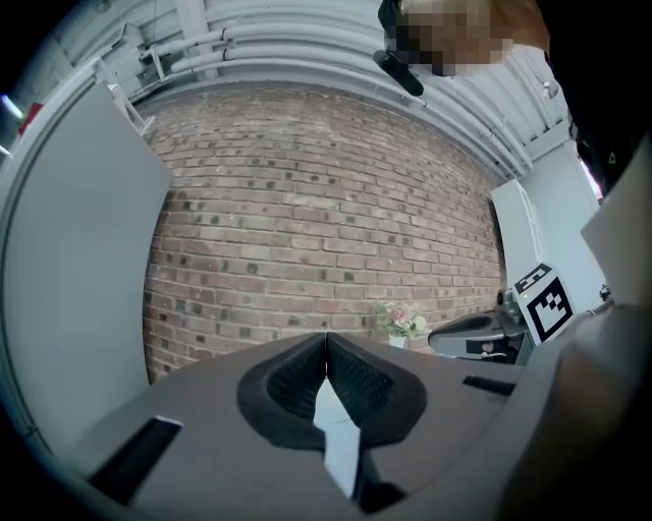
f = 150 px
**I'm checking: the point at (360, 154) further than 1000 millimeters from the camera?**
no

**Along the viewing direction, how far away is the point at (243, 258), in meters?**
approximately 0.541 meters

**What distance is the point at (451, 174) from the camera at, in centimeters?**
approximately 92.6 centimeters

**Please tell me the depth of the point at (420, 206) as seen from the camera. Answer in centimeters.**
approximately 76.7 centimeters

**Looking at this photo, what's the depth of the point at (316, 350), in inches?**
approximately 3.4 inches

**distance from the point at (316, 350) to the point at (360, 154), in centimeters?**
approximately 93.3 centimeters

